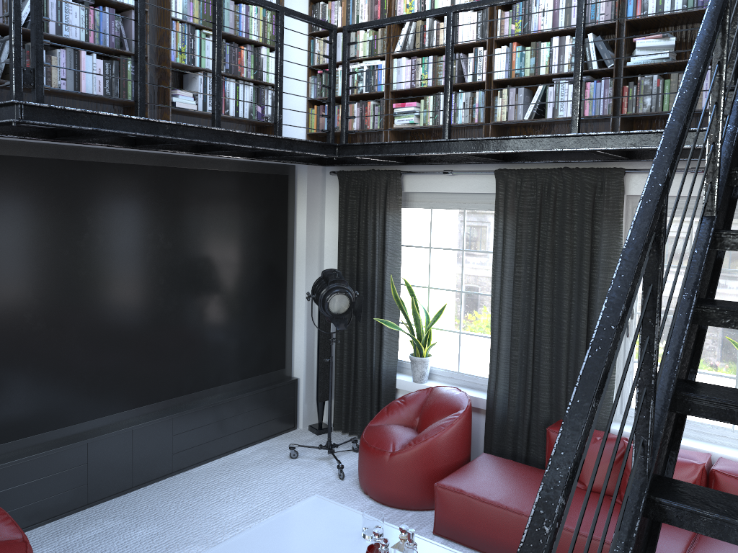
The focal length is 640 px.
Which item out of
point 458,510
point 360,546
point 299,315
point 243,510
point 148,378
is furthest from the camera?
point 299,315

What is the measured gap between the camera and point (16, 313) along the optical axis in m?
3.93

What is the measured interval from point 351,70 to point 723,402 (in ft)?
14.7

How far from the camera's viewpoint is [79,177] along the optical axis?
4.19 meters

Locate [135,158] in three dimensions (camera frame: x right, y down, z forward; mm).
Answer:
(-1640, -654, 4493)

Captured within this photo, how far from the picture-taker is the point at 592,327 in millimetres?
4415

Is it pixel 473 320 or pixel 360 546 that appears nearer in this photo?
pixel 360 546

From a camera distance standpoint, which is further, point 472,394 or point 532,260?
point 472,394

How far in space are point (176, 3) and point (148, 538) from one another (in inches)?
135

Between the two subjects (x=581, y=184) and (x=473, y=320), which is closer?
(x=581, y=184)

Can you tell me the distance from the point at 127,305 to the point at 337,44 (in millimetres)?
2745

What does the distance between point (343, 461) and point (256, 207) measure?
7.30ft

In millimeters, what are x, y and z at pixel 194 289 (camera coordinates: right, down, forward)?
(-1362, 303, 4976)

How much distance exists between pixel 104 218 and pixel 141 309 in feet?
2.35

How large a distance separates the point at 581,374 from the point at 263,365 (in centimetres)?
486

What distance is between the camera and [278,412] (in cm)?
570

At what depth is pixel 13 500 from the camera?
12.9 feet

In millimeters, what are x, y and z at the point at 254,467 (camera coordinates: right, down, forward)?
(-900, 1709, 5029)

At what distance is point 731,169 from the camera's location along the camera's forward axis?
1.81 m

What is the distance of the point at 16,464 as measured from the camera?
3.92m

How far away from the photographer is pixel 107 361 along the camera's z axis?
175 inches

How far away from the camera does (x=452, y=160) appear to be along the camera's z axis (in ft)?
16.5

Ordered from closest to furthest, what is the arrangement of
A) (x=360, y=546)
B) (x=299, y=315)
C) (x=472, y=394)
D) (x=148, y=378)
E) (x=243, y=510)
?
(x=360, y=546) < (x=243, y=510) < (x=148, y=378) < (x=472, y=394) < (x=299, y=315)
